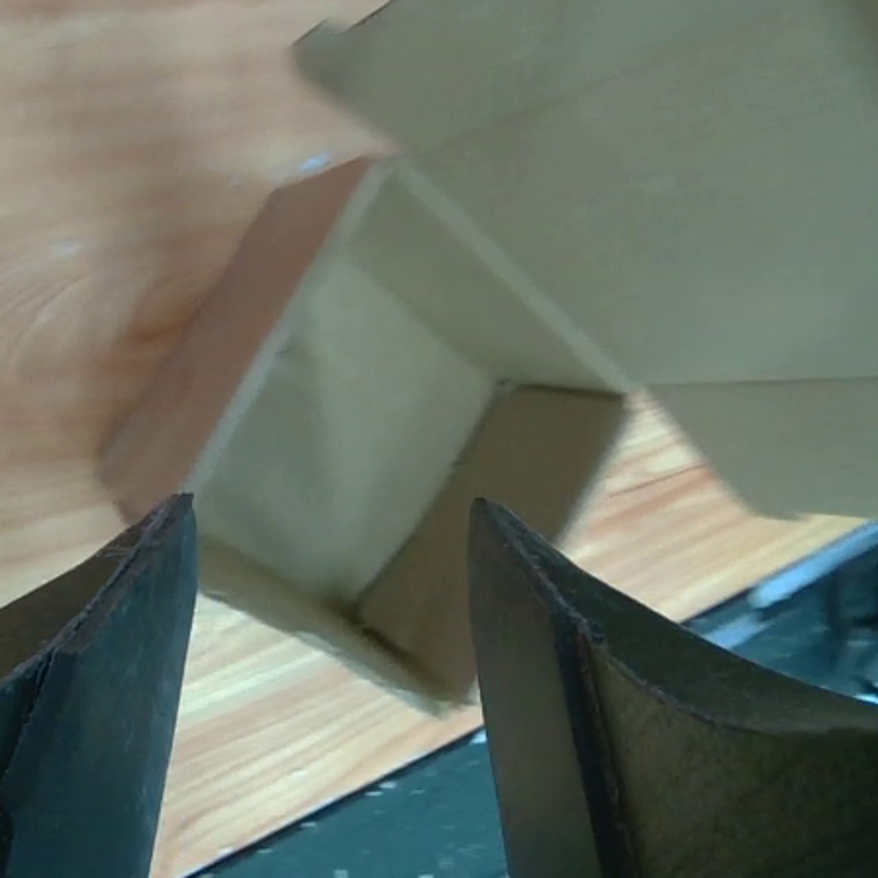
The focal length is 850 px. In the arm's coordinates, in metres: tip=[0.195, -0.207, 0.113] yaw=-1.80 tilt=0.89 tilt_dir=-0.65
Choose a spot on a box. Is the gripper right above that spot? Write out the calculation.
Box: pixel (377, 389)
Spot straight below the gripper: (160, 439)
Gap right in the picture ≈ 0.073 m
Gap up in the picture ≈ 0.013 m
Picture right, in the arm's axes = (cos(yaw), sin(yaw)) = (cos(-1.80), sin(-1.80)) = (-0.227, -0.974)
Picture up, in the arm's axes = (-sin(yaw), cos(yaw)) = (0.974, -0.227)
Move = gap right × picture right + gap up × picture up = 0.073 × (-0.227, -0.974) + 0.013 × (0.974, -0.227) = (-0.004, -0.074) m
Target = tip + move = (0.195, -0.207) + (-0.004, -0.074) = (0.191, -0.281) m
Length of the move = √((-0.004)² + (-0.074)²) = 0.074 m
Lined up (within 0.02 m)? 0.074 ≥ 0.02, so no
